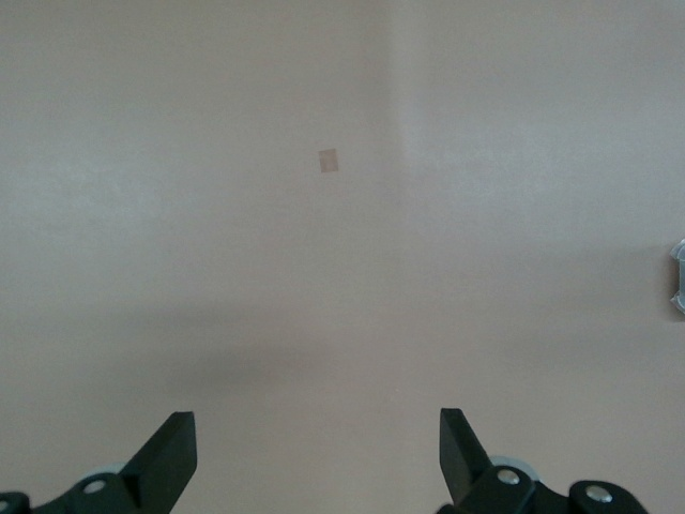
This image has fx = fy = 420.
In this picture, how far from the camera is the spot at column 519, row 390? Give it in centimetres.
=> Approximately 58.1 centimetres.
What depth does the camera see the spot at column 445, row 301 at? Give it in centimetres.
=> Roughly 57.2 centimetres from the viewpoint.
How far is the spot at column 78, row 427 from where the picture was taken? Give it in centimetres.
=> The depth is 59.0 centimetres.
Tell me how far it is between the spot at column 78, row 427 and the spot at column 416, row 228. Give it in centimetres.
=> Around 55.8 centimetres, point to point.
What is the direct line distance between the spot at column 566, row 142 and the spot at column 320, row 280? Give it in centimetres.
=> Best guess: 38.0 centimetres.
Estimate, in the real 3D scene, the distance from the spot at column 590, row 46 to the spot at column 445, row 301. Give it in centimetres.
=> ~38.7 centimetres
